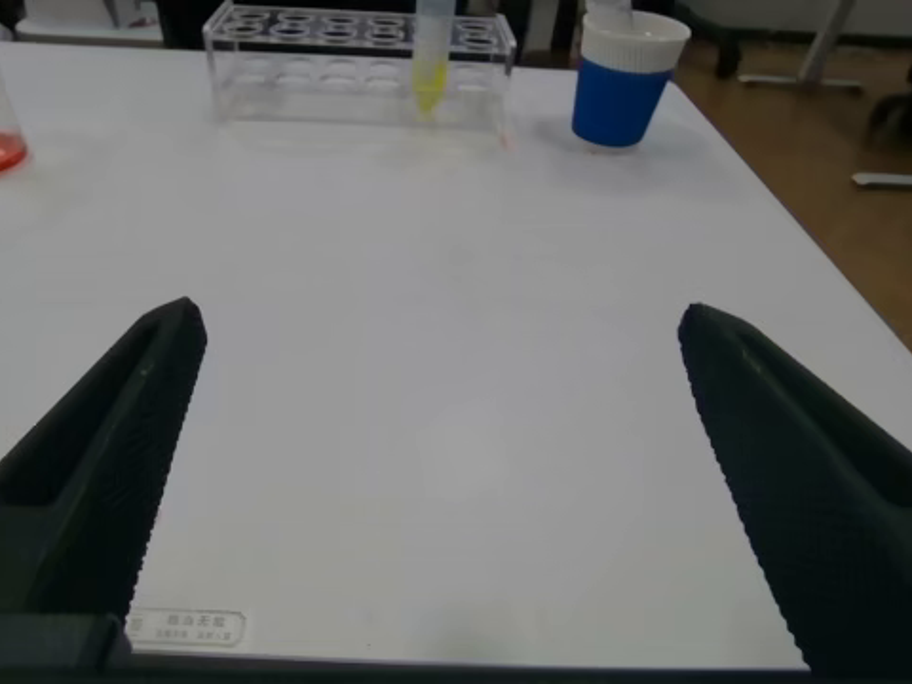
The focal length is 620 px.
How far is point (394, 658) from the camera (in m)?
0.21
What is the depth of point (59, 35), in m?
1.94
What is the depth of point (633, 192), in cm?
45.2
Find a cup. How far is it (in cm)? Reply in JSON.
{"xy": [631, 46], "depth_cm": 43.7}
